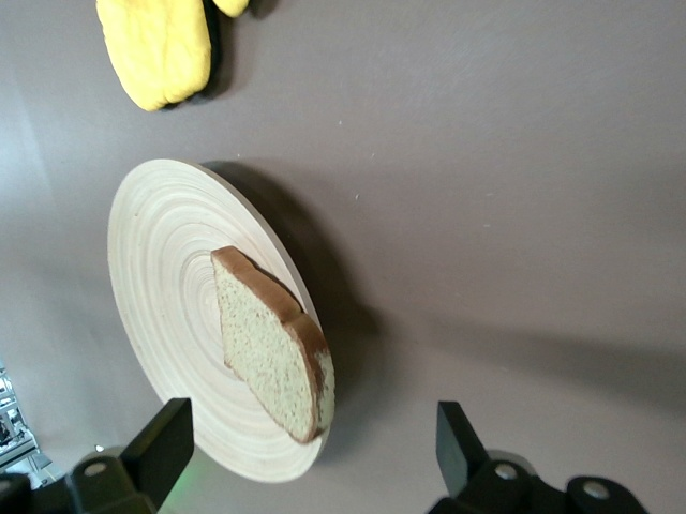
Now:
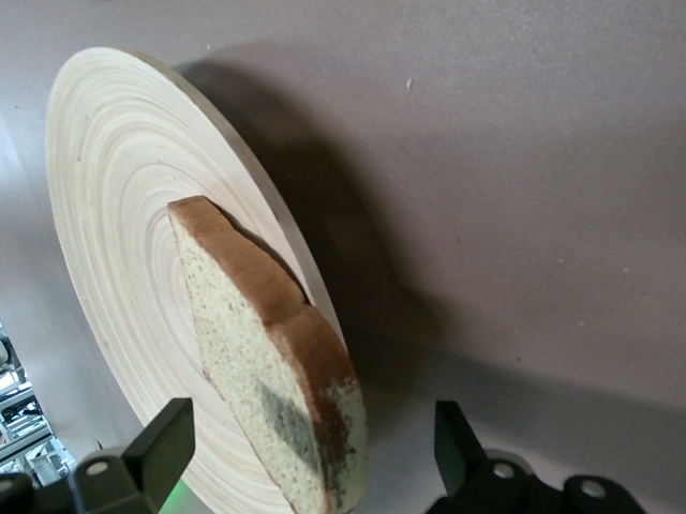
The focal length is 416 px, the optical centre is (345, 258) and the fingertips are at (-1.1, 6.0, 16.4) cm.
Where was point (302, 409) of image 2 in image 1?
[301, 365]
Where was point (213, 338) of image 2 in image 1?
[239, 336]
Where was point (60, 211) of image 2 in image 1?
[114, 249]
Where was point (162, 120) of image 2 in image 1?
[206, 199]
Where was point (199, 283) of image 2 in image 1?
[232, 301]
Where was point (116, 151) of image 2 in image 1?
[167, 212]
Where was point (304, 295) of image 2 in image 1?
[301, 307]
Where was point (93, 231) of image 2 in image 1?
[138, 264]
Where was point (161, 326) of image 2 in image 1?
[186, 333]
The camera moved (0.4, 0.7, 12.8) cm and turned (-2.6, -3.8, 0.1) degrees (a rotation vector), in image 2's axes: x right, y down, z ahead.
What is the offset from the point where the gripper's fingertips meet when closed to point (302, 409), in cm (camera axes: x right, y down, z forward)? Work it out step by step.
In image 1: (301, 365)
Lens distortion: small
With the camera's turn undone = (301, 365) rotated by (2.6, 3.8, -0.1) degrees = (329, 345)
Disparity in y = 345 - 409 = -64 px
Pixels from centre = 345 - 258 = 87 px
Depth = (focal length · move down - pixels from centre · move ahead) / disparity = (416 · 0.7 - 87 · 12.8) / (-64) = (291.2 - 1113.6) / (-64) = -822.4 / (-64) = 12.8 cm
Right of the camera = (x - centre x) · depth / focal length = (302 - 345) · 12.8 / 416 = -1.3 cm
Down from the camera = (y - centre y) · depth / focal length = (409 - 258) · 12.8 / 416 = 4.6 cm
Offset = (right, down, depth) - fingertips = (-1.3, 4.6, 12.8) - (-1.1, 6.0, 16.4) = (-0.2, -1.4, -3.6) cm
Between the fingers? maybe
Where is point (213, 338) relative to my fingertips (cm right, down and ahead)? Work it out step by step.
In image 1: (239, 336)
Lens distortion: small
With the camera's turn undone = (239, 336) rotated by (2.6, 3.8, -0.1) degrees = (269, 316)
Disparity in x = 269 - 213 = 56 px
Pixels from centre = 269 - 345 = -76 px
Depth = (focal length · move right - pixels from centre · move ahead) / disparity = (416 · 0.4 - (-76) · 12.8) / 56 = (166.4 - (-972.8)) / 56 = 1139.2 / 56 = 20.3 cm
Right of the camera = (x - centre x) · depth / focal length = (213 - 345) · 20.3 / 416 = -6.4 cm
Down from the camera = (y - centre y) · depth / focal length = (338 - 258) · 20.3 / 416 = 3.9 cm
Offset = (right, down, depth) - fingertips = (-6.4, 3.9, 20.3) - (-1.1, 6.0, 16.4) = (-5.3, -2.1, 3.9) cm
Between the fingers? no
